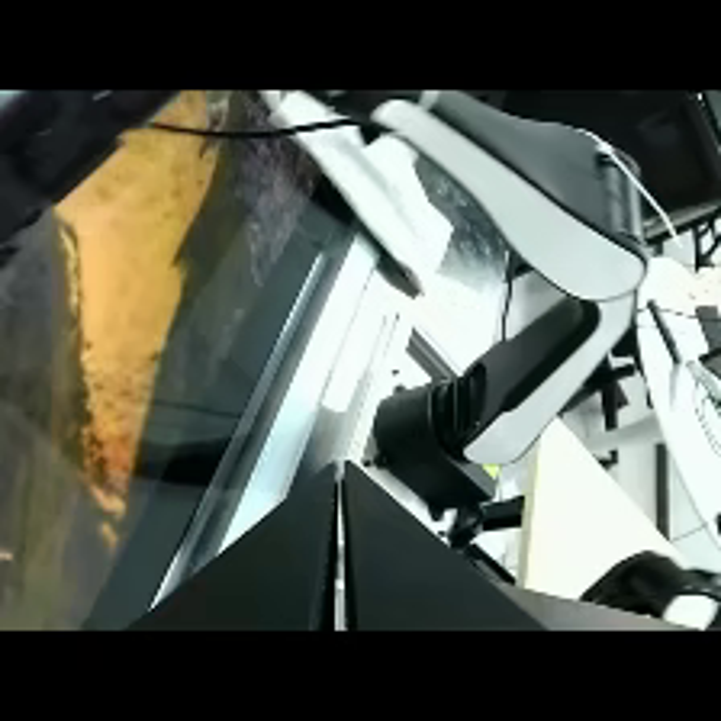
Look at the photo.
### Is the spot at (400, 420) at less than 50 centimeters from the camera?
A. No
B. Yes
A

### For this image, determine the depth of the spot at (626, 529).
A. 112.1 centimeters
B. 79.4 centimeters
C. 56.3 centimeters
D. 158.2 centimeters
A

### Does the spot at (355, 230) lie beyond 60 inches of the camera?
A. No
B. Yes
A

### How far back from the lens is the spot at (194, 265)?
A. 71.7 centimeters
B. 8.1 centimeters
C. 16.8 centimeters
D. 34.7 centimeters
A

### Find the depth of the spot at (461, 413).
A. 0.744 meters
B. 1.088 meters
A

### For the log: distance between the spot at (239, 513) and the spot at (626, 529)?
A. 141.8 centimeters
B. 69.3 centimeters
B

